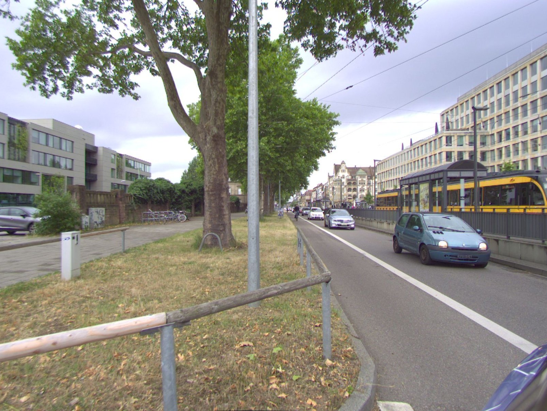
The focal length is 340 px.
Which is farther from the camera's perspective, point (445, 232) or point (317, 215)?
point (317, 215)

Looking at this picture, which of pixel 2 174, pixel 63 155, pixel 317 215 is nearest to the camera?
pixel 317 215

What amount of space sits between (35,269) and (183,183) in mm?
33677

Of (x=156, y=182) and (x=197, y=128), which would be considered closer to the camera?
(x=197, y=128)

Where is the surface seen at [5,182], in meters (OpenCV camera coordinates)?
(-43.99, -3.59, 52.92)

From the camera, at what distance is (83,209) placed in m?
18.1

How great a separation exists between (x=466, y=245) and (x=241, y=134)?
71.7 feet

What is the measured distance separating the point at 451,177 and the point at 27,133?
67573mm

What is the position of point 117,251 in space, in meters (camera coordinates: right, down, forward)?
(-4.97, 1.41, 10.52)

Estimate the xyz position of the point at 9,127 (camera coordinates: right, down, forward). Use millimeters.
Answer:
(-44842, -12783, 54700)

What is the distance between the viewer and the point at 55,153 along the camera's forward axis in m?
65.6

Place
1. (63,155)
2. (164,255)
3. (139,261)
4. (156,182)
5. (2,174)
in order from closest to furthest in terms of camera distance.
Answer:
(139,261) < (164,255) < (156,182) < (2,174) < (63,155)

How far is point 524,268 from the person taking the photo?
9.29 meters

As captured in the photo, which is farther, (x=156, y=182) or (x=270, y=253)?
(x=156, y=182)

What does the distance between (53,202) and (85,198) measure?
11.6 feet

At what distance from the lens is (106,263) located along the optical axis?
822 cm

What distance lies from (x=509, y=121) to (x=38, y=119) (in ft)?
345

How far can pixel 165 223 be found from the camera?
2556cm

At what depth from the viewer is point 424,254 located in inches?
385

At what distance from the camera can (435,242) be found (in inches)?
366

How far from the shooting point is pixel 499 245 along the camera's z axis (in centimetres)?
1142

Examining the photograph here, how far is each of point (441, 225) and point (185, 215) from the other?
75.0 ft

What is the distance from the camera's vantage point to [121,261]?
27.1 ft
